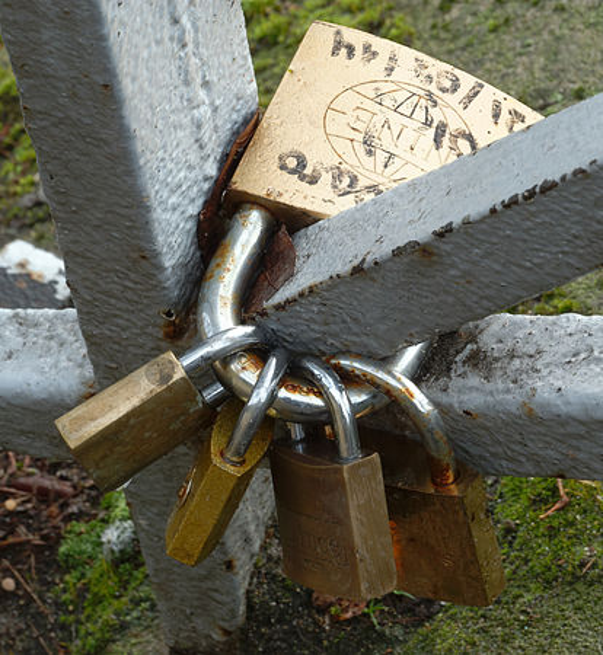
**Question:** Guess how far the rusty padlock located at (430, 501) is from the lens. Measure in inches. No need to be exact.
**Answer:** about 12 in

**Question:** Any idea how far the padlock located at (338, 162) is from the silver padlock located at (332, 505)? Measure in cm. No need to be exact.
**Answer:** about 9 cm

